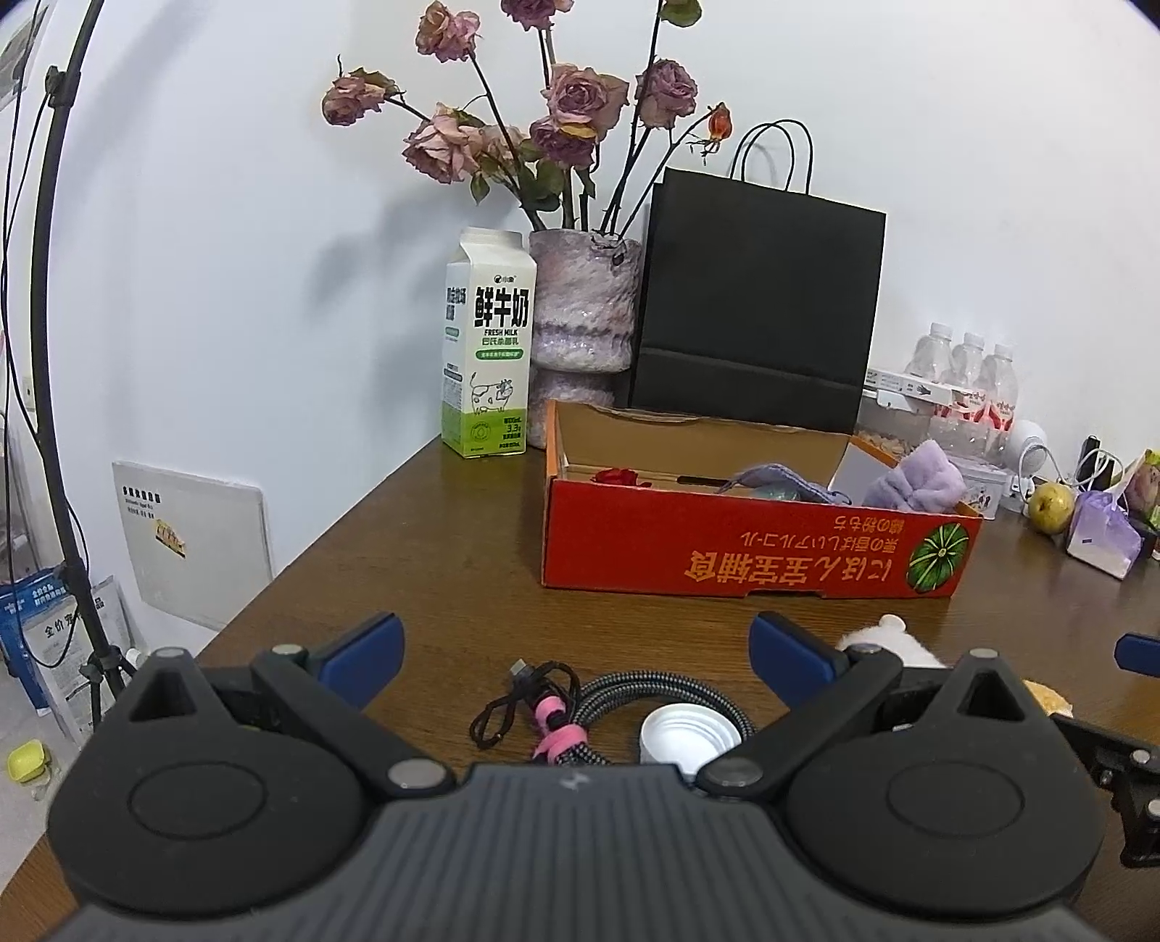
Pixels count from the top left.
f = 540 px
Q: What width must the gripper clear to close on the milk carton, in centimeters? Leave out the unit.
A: 9.0
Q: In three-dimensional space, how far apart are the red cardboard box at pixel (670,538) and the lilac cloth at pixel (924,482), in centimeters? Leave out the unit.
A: 21.0
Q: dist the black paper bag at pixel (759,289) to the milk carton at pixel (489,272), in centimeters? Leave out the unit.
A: 27.6
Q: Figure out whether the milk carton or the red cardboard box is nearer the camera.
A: red cardboard box
